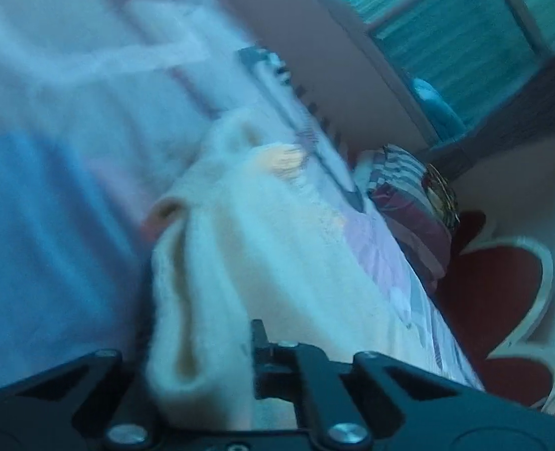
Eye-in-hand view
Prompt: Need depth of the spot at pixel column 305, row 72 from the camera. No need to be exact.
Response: 1.8 m

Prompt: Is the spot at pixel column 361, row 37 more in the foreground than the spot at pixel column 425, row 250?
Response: no

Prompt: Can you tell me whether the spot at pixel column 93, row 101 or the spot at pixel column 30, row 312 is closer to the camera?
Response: the spot at pixel column 30, row 312

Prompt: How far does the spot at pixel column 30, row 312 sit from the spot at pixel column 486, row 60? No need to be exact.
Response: 2.4 m

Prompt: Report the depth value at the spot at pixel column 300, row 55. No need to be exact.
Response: 1.8 m

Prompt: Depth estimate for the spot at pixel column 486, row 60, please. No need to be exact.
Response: 1.8 m

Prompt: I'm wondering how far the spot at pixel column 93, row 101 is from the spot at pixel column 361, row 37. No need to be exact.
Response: 1.9 m

